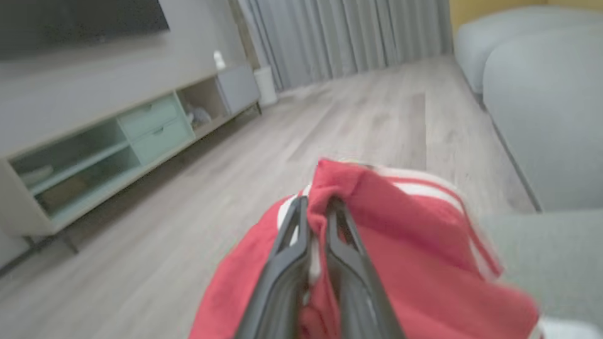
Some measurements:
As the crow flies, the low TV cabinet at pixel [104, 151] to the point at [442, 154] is 169cm.
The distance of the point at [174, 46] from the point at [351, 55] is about 189cm.
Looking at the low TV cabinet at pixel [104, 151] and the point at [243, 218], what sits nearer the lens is the point at [243, 218].
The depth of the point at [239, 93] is 268cm.
